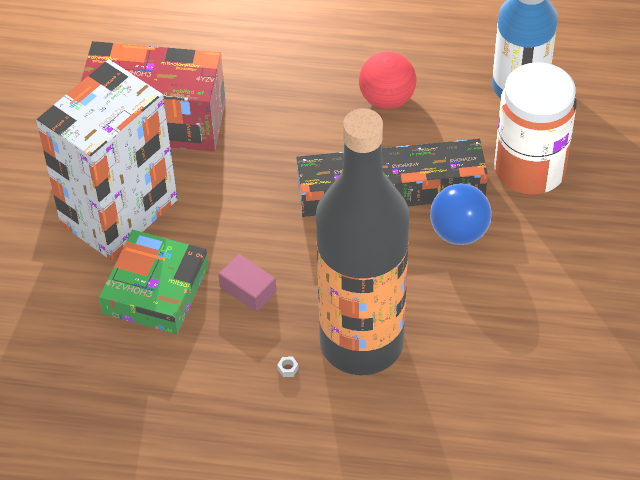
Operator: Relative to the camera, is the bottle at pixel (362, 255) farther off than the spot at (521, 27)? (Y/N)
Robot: N.
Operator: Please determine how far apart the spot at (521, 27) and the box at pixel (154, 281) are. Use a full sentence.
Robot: The direct distance between the spot at (521, 27) and the box at pixel (154, 281) works out to 1.4 ft.
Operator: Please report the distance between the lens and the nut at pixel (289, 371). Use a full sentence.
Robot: The estimated depth of the nut at pixel (289, 371) from the camera is 5.0 ft.
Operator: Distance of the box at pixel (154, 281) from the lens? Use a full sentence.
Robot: From the viewpoint of this photo, the box at pixel (154, 281) is 5.1 ft away.
